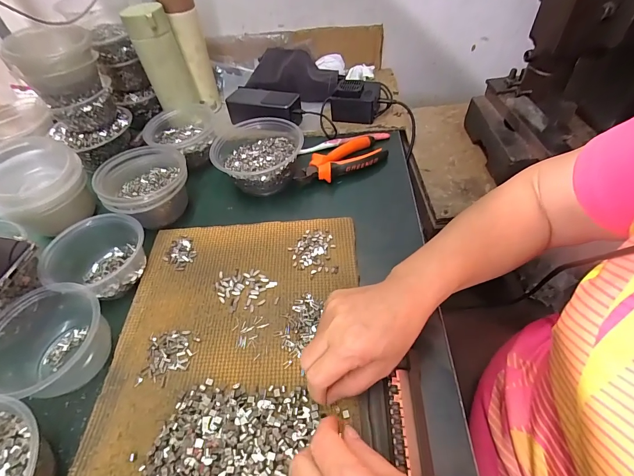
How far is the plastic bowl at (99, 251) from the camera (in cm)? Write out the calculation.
Edges: (39, 258), (146, 258)
Actual size across the line of sight ≈ 13.4 cm
Size in the image = 146 - 39 = 107 px
Focal length ≈ 340 px
Depth = focal length * actual size / size in the image = 340 * 13.4 / 107 = 42.6 cm
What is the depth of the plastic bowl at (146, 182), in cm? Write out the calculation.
Edges: (91, 186), (186, 187)
Actual size across the line of sight ≈ 13.5 cm
Size in the image = sqrt((186 - 91)^2 + (187 - 186)^2) = 95 px
Depth = focal length * actual size / size in the image = 340 * 13.5 / 95 = 48.3 cm
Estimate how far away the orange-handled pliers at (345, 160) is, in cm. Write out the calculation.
Edges: (300, 182), (381, 148)
Actual size across the line of sight ≈ 13.8 cm
Size in the image = sqrt((381 - 300)^2 + (182 - 148)^2) = 88 px
Depth = focal length * actual size / size in the image = 340 * 13.8 / 88 = 53.3 cm
